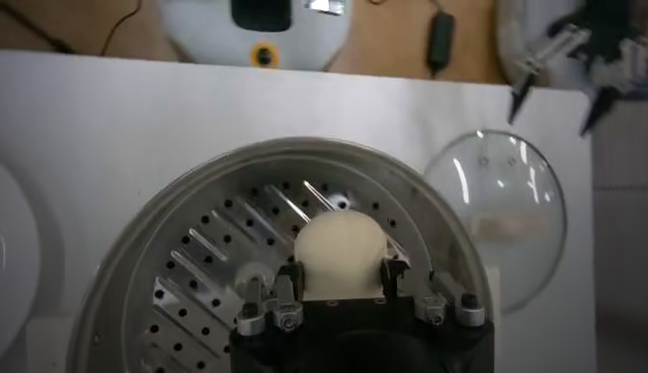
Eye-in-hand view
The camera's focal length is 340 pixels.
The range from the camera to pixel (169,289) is 27.0 cm.
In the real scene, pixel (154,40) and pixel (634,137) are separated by 136.1 cm, point to point.
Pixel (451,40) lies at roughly 133.4 cm from the camera.
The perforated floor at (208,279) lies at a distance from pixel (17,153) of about 28.5 cm.
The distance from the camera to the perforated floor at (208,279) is 27.8 cm.
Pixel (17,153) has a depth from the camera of 36.9 cm.
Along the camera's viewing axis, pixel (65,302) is 38.0 cm out.
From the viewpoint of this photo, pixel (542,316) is 51.8 cm away.
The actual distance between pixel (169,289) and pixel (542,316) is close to 53.7 cm.
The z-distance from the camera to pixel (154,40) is 112.1 cm.
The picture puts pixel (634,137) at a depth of 71.0 cm.
